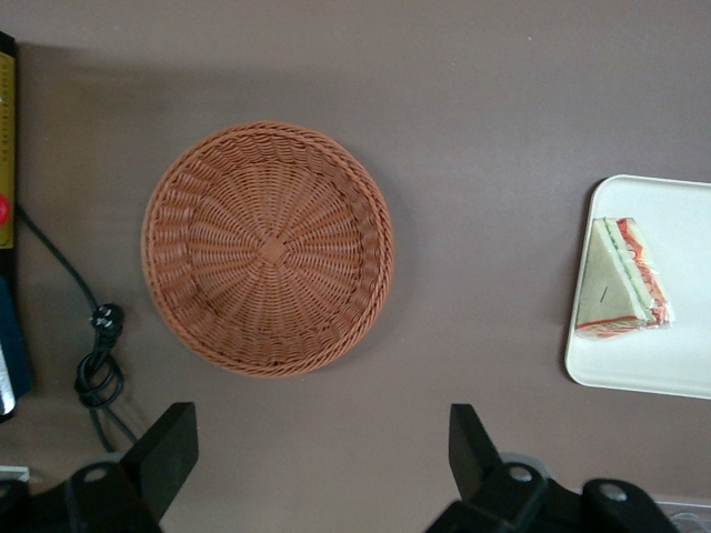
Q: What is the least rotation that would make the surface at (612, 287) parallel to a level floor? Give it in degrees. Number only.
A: 86
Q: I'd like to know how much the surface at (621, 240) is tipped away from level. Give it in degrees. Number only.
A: 45
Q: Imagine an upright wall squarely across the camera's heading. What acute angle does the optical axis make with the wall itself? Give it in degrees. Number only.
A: 6
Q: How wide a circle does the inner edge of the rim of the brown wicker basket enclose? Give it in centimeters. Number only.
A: 27
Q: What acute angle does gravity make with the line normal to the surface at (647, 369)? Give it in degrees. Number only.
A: 2
